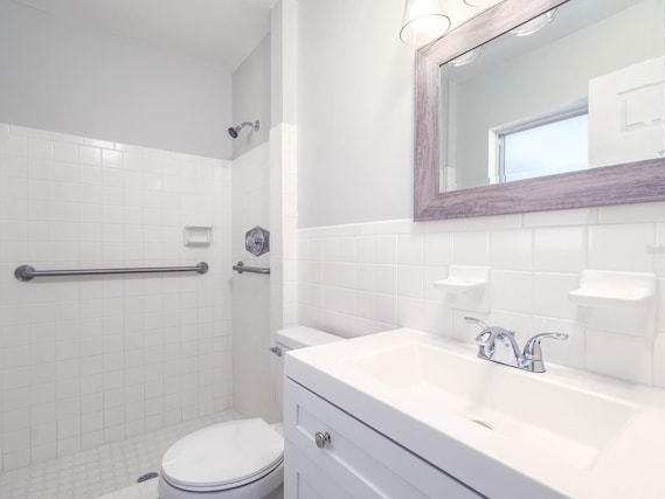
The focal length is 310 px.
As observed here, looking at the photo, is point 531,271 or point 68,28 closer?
point 531,271

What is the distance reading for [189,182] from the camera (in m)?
1.98

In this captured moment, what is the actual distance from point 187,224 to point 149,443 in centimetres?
130

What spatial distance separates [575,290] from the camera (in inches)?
27.7

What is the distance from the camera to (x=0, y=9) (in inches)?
56.3

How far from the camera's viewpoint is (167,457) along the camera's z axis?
3.40ft

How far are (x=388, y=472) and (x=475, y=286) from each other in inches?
19.6

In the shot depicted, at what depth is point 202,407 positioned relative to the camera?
201 cm

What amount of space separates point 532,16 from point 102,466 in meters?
2.49

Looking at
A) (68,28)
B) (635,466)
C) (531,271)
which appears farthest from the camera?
(68,28)

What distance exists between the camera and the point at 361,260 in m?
1.22

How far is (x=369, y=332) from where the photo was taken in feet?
3.90

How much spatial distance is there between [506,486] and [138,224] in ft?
6.63

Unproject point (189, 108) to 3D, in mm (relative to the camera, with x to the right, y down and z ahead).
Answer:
(-939, -925, 1991)

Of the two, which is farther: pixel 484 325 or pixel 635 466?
pixel 484 325

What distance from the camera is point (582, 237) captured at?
2.32ft

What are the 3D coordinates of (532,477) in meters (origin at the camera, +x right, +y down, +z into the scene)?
(0.23, 0.26, 0.37)

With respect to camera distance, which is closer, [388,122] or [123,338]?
[388,122]

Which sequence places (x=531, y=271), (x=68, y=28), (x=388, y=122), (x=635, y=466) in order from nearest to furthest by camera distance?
(x=635, y=466) → (x=531, y=271) → (x=388, y=122) → (x=68, y=28)

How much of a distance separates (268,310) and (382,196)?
0.99m

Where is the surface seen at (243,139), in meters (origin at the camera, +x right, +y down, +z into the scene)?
(-0.59, -0.72, 2.02)

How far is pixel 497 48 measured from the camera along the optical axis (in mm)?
883

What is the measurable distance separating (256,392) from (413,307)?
1295 millimetres
